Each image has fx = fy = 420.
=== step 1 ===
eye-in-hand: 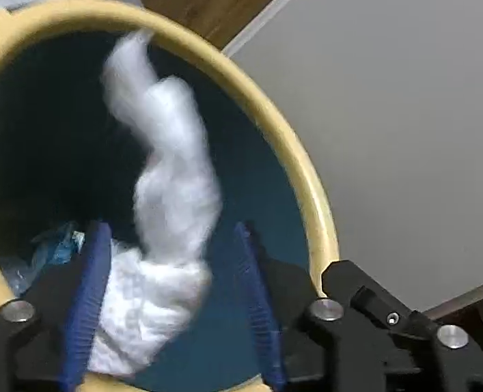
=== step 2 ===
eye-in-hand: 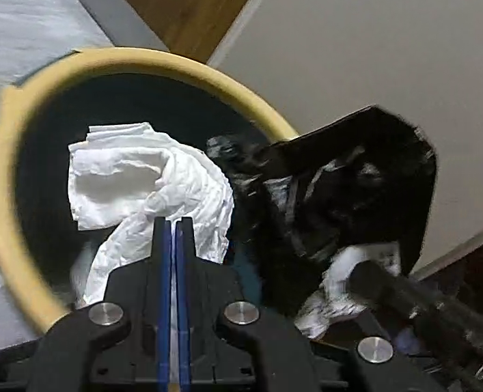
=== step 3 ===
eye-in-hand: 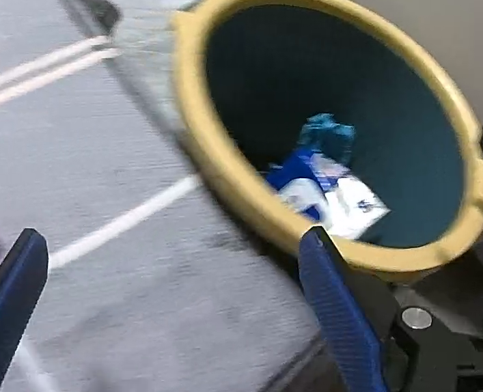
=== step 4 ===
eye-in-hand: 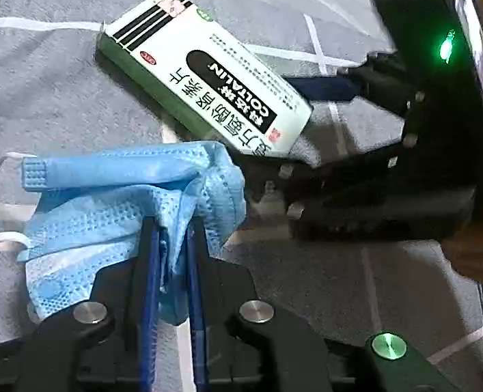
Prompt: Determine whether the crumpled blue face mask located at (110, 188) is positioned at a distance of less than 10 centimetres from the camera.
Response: no

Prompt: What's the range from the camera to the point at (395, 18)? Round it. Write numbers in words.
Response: twelve centimetres

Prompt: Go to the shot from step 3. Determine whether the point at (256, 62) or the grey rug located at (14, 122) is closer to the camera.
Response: the grey rug located at (14, 122)

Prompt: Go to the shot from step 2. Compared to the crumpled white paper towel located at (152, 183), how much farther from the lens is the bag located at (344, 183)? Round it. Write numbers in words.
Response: five centimetres

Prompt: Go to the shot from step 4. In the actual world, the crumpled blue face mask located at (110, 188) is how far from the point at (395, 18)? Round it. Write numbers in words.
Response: eleven centimetres

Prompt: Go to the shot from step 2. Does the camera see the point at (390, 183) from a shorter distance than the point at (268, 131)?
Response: yes

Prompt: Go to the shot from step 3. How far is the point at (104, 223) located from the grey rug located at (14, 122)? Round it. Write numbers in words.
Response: nine centimetres

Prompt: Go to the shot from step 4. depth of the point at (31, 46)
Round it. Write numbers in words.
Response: twenty-one centimetres

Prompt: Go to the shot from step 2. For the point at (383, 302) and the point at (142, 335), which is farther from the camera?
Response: the point at (383, 302)

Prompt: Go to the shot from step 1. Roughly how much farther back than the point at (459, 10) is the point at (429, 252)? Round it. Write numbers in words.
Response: six centimetres

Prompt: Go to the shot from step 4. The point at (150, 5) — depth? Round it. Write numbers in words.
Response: twenty-four centimetres

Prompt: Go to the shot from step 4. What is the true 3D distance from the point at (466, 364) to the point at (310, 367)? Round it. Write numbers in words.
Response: thirty centimetres

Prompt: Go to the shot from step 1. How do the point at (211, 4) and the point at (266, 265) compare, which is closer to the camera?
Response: the point at (266, 265)

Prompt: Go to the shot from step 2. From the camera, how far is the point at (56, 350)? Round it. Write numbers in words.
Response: seven centimetres

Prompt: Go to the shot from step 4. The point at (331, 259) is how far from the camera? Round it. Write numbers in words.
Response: twenty-six centimetres

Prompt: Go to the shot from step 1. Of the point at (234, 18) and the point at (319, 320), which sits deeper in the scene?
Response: the point at (234, 18)

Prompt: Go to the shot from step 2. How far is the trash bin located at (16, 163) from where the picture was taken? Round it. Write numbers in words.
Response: twenty-one centimetres

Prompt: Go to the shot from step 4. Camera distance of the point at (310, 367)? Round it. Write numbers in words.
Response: seven centimetres

